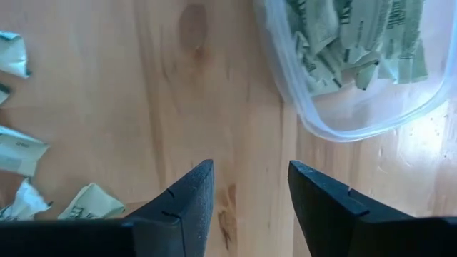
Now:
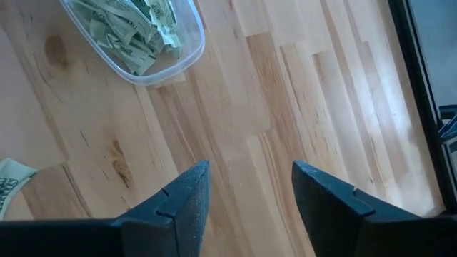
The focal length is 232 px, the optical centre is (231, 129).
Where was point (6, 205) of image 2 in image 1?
hidden
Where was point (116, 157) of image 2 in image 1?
[226, 207]
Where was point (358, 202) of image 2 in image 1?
on the gripper
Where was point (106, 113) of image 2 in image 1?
[232, 143]
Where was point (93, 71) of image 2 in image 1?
[235, 76]
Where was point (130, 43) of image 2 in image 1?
[318, 55]
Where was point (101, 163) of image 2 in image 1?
hidden
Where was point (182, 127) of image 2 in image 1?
hidden
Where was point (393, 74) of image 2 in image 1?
out of view
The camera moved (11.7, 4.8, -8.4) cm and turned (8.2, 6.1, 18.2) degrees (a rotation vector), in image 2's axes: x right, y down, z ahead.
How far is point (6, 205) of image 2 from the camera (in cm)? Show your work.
In image 1: hidden, so can't triangulate
Depth by eye ≈ 19.9 cm
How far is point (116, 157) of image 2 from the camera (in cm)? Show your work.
In image 1: (226, 207)
Lens distortion: small
Without the rotation = (226, 207) rotated by (-8.2, -6.1, -18.2) degrees = (232, 247)
Shift in x = 232 − 116 = 116 px
Pixels from centre = 232 − 231 = 1 px
Depth = (focal length × move right − pixels from centre × move ahead) ÷ shift = (232 × 11.7 − 1 × (-8.4)) ÷ 116 = (2714.4 − (-8.4)) ÷ 116 = 2722.8 ÷ 116 = 23.5 cm
